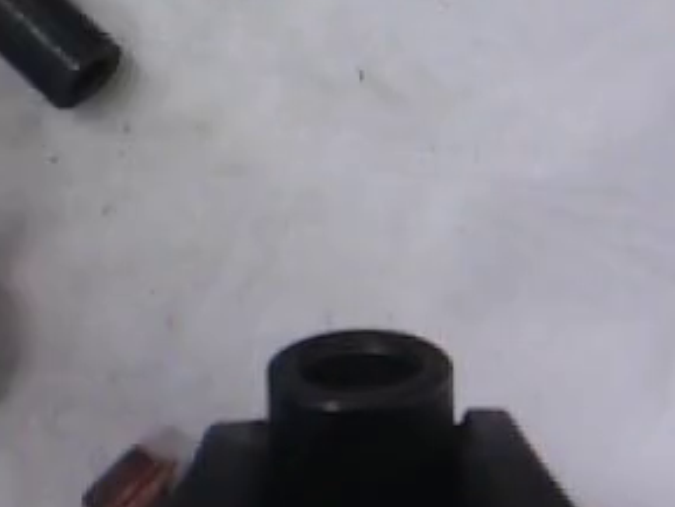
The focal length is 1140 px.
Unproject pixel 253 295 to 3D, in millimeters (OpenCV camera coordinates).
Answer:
(-17, 8, 230)

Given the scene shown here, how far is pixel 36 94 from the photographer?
0.760 ft

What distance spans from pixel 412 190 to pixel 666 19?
0.059 meters

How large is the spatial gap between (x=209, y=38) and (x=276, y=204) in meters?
0.036

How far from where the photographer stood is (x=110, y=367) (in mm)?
235

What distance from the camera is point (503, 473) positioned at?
0.101 m

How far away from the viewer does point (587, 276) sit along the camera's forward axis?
0.222 metres

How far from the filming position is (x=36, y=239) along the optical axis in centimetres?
23.5

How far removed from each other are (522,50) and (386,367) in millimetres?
122

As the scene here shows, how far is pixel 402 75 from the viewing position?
0.222m

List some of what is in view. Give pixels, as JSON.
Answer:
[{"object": "black sleeve", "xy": [360, 384]}]

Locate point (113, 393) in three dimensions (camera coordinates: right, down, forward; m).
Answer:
(-0.046, 0.028, 0.236)

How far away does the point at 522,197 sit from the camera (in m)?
0.222

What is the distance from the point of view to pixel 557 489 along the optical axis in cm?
9.8

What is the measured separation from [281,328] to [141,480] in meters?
0.039
